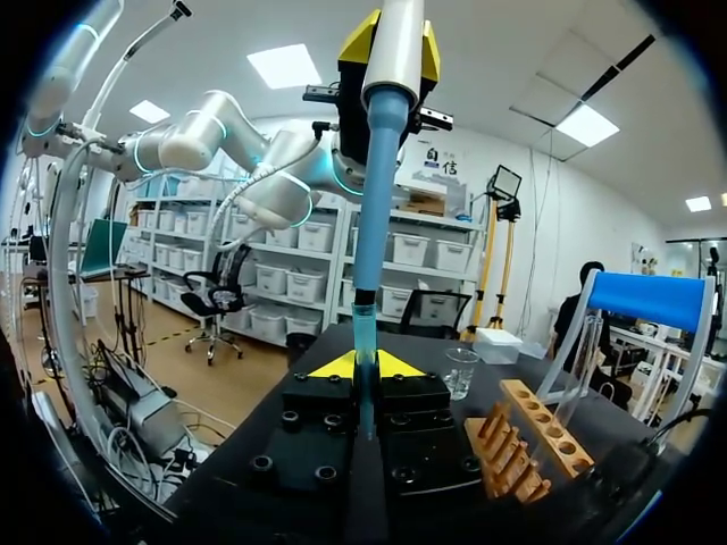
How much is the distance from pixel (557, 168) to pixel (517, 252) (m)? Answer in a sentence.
distance from pixel (557, 168) to pixel (517, 252) is roughly 1.37 m

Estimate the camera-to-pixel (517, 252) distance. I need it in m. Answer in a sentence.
Pixel (517, 252) is at a depth of 2.25 m.

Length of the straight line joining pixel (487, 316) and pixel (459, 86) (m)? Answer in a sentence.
From pixel (487, 316) to pixel (459, 86) it is 2.29 m.

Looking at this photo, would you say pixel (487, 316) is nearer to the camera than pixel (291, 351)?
No

